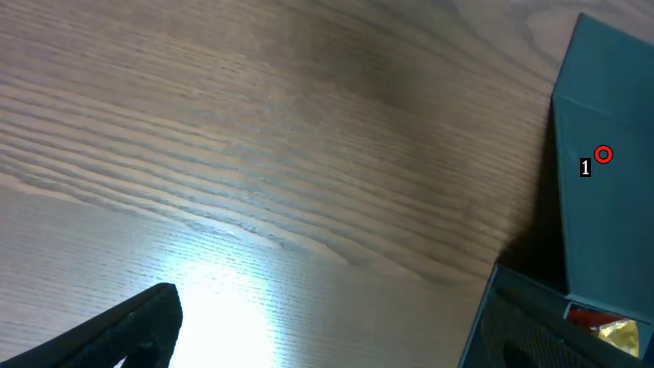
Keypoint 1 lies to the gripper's right.
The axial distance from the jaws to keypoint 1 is 21 centimetres.
